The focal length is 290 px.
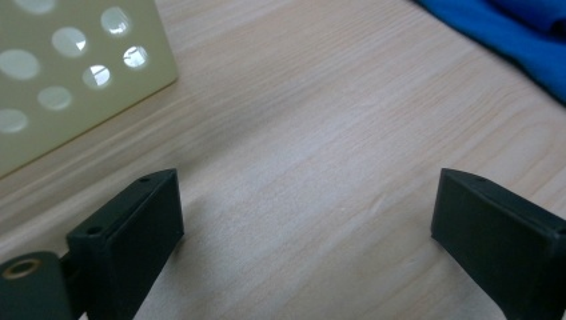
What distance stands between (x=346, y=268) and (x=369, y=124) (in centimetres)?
5.9

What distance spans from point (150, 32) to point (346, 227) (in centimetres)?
9.9

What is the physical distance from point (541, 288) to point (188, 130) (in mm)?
116

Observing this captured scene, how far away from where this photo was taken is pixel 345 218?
0.103m

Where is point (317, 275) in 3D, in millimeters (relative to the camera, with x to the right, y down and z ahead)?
(11, 38, 94)

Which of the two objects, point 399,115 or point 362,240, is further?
point 399,115

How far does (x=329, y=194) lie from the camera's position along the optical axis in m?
0.107

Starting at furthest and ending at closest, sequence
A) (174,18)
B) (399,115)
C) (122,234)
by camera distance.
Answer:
(174,18) > (399,115) > (122,234)

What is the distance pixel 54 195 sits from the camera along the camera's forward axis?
0.350 ft

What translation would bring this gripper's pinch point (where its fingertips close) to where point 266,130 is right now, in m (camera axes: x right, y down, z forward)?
(-0.016, -0.020, 0.006)

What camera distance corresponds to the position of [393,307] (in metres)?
0.090

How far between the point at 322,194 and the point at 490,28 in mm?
127

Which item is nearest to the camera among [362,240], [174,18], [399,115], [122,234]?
[122,234]

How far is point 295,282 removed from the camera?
94 mm

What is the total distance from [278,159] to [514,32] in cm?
13.7

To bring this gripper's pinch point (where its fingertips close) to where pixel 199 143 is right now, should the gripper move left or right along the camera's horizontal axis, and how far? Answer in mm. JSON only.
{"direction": "left", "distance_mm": 43}

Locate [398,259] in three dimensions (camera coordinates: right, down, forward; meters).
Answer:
(0.039, 0.033, 0.097)

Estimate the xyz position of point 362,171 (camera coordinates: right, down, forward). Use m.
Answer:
(0.030, 0.004, 0.111)

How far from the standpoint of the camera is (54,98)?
98mm

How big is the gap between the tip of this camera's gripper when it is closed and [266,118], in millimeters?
32

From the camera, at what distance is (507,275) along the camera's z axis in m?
0.064

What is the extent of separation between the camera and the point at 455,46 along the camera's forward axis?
142mm

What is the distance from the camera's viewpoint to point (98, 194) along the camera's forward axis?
10.7 centimetres

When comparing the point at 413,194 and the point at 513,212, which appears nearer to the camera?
the point at 513,212

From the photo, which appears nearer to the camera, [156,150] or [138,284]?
[138,284]

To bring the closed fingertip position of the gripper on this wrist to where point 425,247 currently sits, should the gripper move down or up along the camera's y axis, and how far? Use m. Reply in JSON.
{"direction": "down", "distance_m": 0.022}
